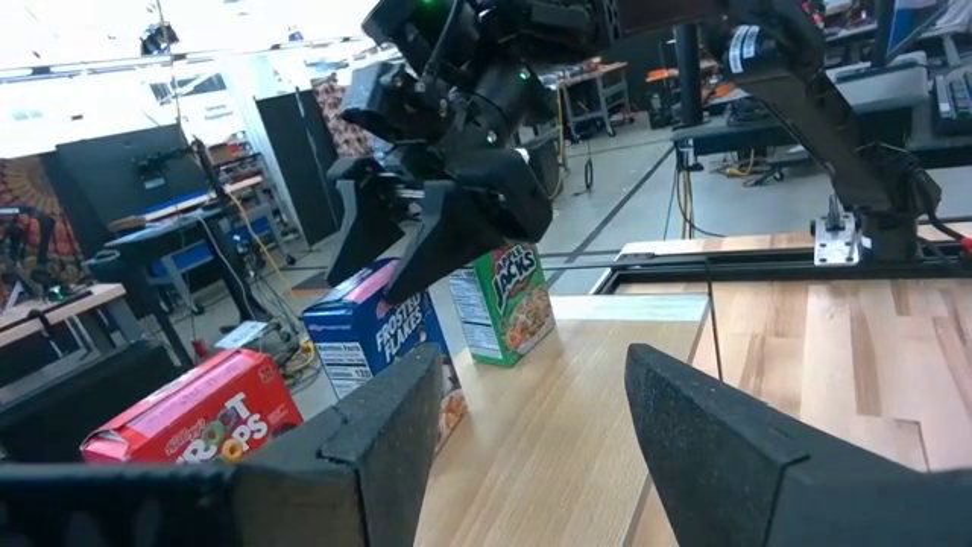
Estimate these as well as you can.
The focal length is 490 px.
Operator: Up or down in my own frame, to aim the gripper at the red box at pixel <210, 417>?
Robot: down
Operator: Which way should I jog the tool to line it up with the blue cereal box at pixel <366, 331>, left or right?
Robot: left
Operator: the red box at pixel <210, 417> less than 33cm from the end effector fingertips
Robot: Yes
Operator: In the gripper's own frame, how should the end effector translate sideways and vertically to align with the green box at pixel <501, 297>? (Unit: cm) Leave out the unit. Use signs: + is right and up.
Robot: (-0.2, -9.2)
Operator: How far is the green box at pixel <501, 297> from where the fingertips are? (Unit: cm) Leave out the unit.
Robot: 28.2
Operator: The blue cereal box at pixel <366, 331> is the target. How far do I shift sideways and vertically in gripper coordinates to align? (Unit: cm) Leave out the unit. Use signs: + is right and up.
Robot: (-8.1, -6.9)
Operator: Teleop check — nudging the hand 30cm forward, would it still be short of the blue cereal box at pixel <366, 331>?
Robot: No
